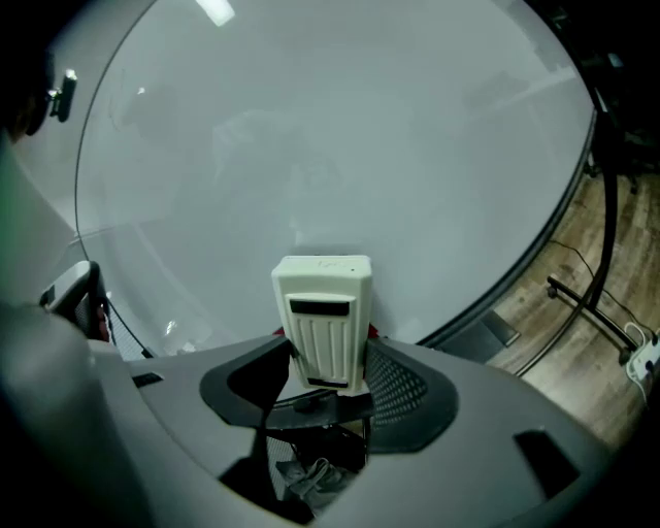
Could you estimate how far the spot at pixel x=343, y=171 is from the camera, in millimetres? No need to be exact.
105
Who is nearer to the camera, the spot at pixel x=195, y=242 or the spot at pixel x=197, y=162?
spot at pixel x=197, y=162
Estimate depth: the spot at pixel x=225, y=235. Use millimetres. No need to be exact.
135
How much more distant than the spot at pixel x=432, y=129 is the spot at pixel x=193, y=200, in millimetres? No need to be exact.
38
